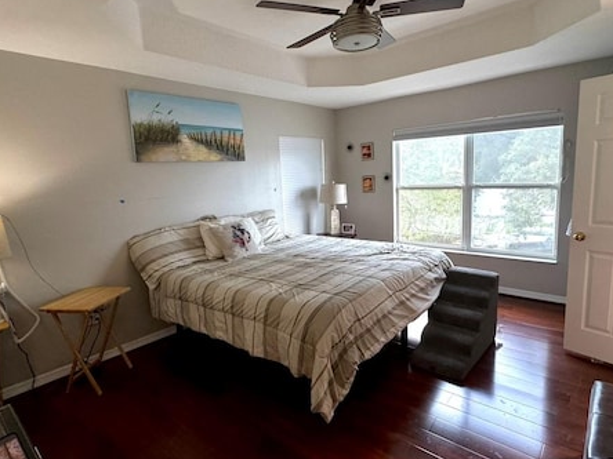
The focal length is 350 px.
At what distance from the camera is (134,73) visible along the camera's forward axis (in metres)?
2.95

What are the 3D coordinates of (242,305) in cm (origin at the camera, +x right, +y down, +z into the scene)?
(-40, 47, 223)

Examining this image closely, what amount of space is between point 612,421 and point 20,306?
3.33 m

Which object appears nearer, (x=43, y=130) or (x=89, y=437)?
(x=89, y=437)

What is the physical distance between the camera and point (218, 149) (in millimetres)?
3565

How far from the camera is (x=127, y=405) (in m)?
2.28

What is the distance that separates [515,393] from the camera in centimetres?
224

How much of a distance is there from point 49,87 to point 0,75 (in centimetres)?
27

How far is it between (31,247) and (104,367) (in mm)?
1054

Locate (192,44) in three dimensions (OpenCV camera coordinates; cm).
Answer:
(-88, -143, 272)

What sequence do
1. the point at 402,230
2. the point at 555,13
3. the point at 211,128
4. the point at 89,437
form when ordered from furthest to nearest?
the point at 402,230, the point at 211,128, the point at 555,13, the point at 89,437

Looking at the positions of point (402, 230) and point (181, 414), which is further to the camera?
point (402, 230)

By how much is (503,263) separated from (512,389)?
1997 millimetres

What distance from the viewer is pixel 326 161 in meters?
5.01

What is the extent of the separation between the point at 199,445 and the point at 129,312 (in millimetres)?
1523

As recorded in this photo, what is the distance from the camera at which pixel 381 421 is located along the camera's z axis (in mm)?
2043

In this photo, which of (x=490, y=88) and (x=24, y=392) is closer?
(x=24, y=392)

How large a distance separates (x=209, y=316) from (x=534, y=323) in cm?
286

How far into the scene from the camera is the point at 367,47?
223cm

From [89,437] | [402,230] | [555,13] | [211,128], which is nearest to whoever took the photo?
[89,437]

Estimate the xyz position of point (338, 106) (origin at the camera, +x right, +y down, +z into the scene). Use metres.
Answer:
(0.44, -1.69, 4.84)

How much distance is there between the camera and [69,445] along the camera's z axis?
6.41ft

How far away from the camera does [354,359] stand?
1.97m
